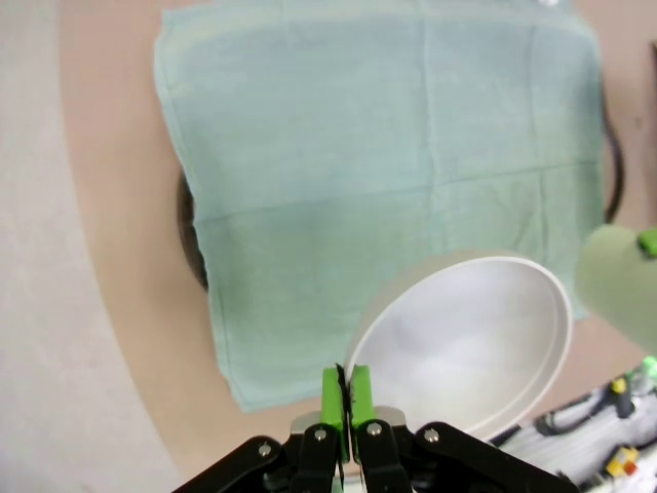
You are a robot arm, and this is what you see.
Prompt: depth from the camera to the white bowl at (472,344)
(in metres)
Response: Looks like 0.177 m.

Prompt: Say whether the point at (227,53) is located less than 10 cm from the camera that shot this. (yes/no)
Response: no

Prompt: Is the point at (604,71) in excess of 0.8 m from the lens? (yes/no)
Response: no

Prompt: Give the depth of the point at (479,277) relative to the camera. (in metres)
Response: Depth: 0.157 m.

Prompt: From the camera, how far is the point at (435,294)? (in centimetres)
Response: I'd say 16.1 cm.

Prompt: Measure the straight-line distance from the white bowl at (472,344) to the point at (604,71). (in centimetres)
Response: 41.9 cm or so.

